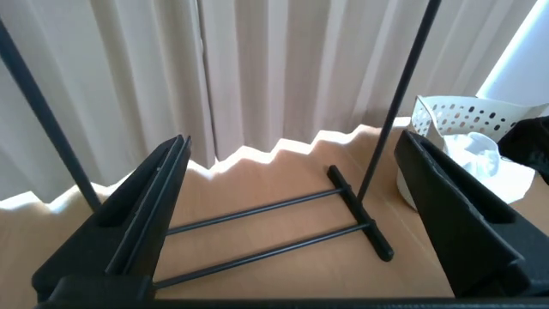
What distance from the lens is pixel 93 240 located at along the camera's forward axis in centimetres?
12.3

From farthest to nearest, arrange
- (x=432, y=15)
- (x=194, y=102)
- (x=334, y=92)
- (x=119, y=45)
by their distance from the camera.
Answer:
(x=334, y=92), (x=194, y=102), (x=119, y=45), (x=432, y=15)

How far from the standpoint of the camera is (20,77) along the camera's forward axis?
419mm

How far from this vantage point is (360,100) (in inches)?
47.71

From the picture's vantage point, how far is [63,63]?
2.483 feet

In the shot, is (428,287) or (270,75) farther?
(270,75)

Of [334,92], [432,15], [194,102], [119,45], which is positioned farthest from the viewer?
[334,92]

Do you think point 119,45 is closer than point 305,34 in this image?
Yes

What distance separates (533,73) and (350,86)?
0.868 meters

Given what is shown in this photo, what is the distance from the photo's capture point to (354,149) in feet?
4.208

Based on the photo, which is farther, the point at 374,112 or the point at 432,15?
the point at 374,112

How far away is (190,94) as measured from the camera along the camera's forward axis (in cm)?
91.7

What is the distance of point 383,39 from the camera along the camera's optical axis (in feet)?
3.434

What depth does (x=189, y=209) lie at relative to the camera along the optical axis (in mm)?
1001

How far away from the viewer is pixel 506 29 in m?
1.210

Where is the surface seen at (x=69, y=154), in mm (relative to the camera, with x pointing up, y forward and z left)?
(-2, 530, 387)

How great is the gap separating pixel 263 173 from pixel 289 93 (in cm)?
34.0

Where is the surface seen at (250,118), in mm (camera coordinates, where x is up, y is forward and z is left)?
(137, 1107, 84)

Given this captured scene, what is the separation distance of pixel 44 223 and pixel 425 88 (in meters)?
1.621

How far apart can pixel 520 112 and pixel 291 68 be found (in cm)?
81.4

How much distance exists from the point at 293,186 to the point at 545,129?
0.785 metres

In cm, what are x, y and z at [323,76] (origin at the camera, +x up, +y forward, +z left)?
(28.7, 104.6, -19.3)

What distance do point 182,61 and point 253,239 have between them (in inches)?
23.94
